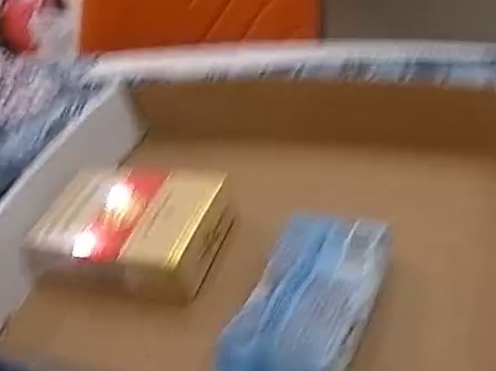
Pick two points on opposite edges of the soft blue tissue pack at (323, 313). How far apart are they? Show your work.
Physical size ≈ 4.2 cm
Opposite edges: (257, 284), (364, 331)
Apparent size = √((364 - 257)² + (331 - 284)²) = 117 px
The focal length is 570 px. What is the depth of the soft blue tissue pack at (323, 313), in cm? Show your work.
Distance = focal length × physical size / apparent size = 570 × 4.2 / 117 = 20.5 cm
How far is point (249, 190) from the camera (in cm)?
28.4
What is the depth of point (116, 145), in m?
0.31
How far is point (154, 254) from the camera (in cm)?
22.6
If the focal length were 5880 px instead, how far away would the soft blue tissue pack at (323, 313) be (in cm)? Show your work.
Distance = focal length × physical size / apparent size = 5880 × 4.2 / 117 = 211.1 cm
